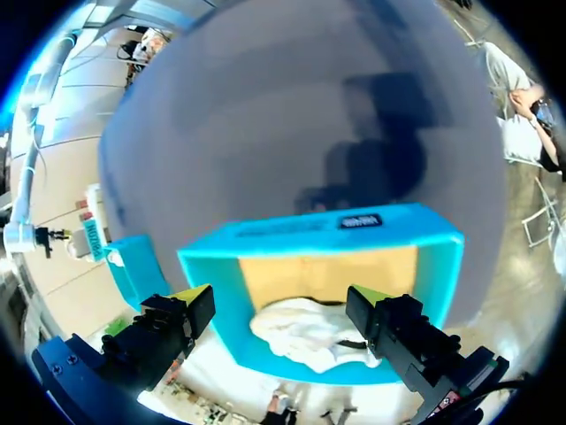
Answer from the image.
Query: Find the distance between the surface at (280, 152) and the camera. In inches, please.
Result: 12.0
Query: What's the distance to the surface at (164, 260) from the camera position? In inches, please.
Result: 21.4
Query: Is the surface at (335, 279) or the surface at (375, 305) the nearer one?
Result: surface at (375, 305)
Query: Distance of the surface at (294, 214) relative to the surface at (360, 296)? In inches, please.
Result: 9.5
Query: What's the depth of the surface at (360, 296) in this frame? In inches, please.
Result: 3.6
Query: More than 6.6 in between the camera and the surface at (294, 214)?
Result: Yes
